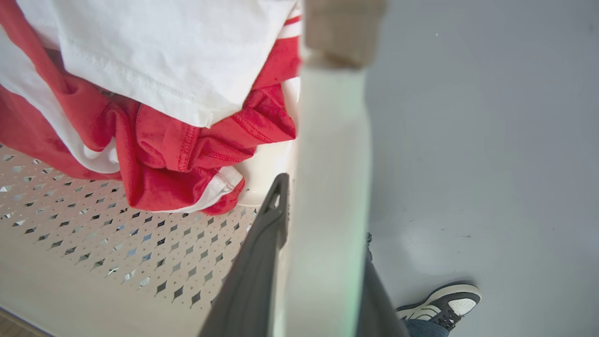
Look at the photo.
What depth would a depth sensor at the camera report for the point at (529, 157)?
about 0.405 metres

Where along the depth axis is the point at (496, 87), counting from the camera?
about 0.368 metres

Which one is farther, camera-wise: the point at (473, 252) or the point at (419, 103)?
the point at (473, 252)

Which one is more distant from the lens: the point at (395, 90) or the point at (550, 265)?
the point at (550, 265)

